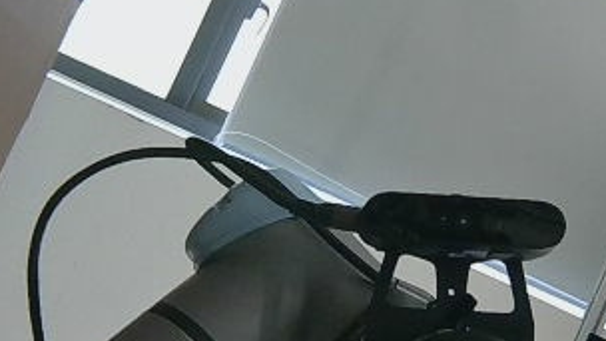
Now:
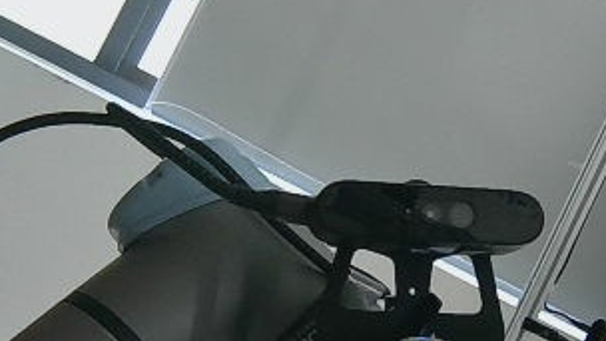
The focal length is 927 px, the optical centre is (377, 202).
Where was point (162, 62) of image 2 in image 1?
[231, 95]
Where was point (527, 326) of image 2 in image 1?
out of view
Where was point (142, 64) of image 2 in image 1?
[211, 99]
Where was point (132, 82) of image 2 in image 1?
[202, 117]
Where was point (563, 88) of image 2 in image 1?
out of view
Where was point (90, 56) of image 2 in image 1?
[162, 94]
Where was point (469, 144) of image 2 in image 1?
[533, 162]
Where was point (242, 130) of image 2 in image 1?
[308, 158]
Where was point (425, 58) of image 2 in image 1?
[485, 79]
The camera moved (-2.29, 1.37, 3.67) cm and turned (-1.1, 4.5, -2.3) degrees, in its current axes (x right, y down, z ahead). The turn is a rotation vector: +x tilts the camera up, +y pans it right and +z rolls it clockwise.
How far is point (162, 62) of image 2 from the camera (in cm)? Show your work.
In image 1: (231, 95)
Lens distortion: small
Corrected for the turn = (231, 95) rotated by (1.1, -4.5, 2.3) degrees = (160, 68)
Shift in y = 68 − 62 = 6 px, too small to triangulate
Depth ≈ 263.5 cm
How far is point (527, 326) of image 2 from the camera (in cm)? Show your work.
In image 1: out of view, so can't triangulate
Depth ≈ 141.9 cm
